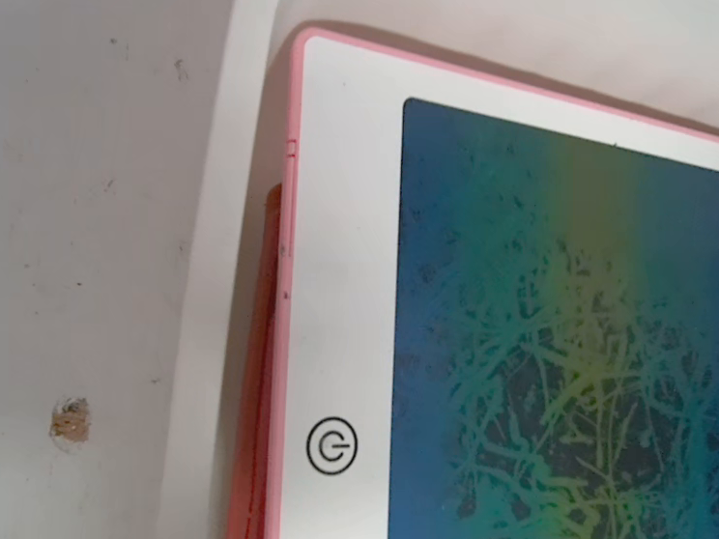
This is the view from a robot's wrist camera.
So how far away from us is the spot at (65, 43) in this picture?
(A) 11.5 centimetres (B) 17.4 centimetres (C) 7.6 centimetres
B
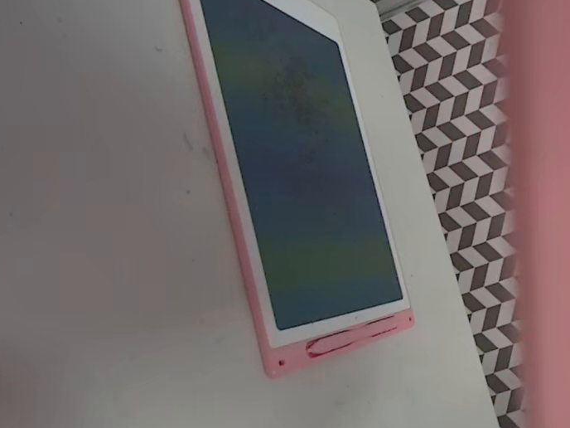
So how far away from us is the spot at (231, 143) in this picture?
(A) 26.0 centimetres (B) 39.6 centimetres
B
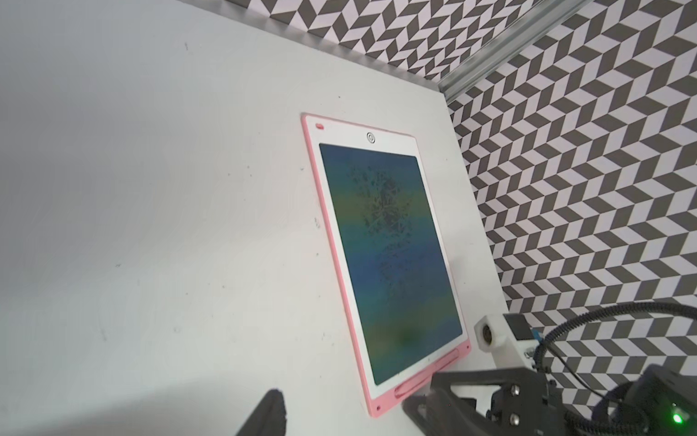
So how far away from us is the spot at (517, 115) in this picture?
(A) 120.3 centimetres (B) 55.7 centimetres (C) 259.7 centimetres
B
